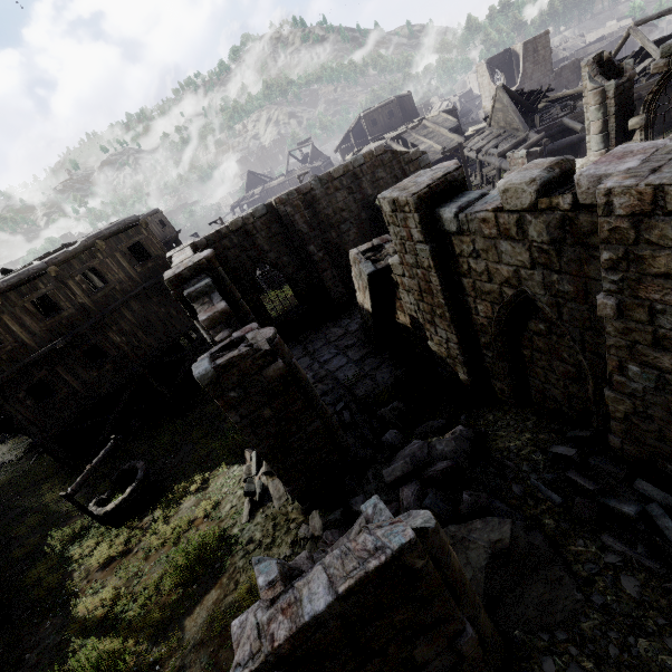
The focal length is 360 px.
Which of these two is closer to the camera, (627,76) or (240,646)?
(240,646)

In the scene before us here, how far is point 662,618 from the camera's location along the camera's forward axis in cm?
424

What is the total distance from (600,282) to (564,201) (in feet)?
3.95

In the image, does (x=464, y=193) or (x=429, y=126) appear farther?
(x=429, y=126)

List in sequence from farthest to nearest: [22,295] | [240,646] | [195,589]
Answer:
[22,295] > [195,589] > [240,646]

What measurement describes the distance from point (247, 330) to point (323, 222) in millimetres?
10820

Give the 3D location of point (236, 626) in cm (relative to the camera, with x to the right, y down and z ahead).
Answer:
(-65, 191, 238)

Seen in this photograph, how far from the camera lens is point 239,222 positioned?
1521cm

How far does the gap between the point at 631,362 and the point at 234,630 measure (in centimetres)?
525

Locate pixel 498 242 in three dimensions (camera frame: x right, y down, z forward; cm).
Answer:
(272, -156, 588)

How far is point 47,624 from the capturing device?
8685 mm

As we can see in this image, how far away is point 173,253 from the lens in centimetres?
1443

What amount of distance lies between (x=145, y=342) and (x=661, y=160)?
19267mm

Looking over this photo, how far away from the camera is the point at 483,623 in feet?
12.6

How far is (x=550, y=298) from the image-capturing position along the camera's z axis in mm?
5590

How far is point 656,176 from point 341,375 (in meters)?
11.0

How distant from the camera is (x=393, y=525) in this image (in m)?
2.48

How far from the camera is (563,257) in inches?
196

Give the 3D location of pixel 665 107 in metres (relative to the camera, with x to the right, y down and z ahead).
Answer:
(22.08, -15.29, 23.19)

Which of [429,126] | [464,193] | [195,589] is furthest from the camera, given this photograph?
[429,126]

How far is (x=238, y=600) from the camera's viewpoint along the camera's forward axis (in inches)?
279

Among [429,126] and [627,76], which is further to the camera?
[429,126]

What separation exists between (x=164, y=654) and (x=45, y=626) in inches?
171
